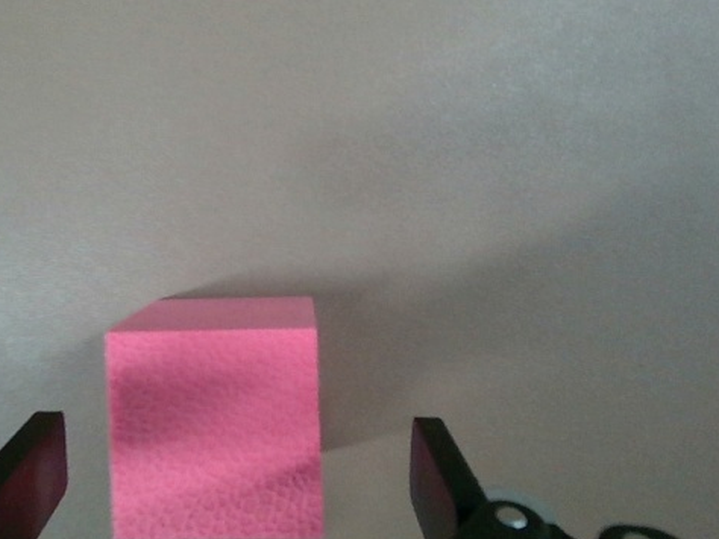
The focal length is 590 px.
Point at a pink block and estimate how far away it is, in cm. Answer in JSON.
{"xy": [216, 416], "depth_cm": 16.5}
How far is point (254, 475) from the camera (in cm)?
16.4
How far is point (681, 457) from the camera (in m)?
0.218
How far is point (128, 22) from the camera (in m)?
0.224
